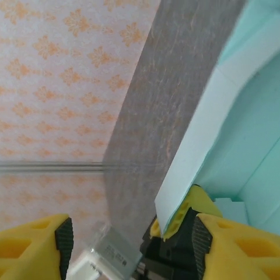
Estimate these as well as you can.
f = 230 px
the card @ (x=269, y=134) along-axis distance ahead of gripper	118 mm
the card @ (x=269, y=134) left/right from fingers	Right by 125 mm
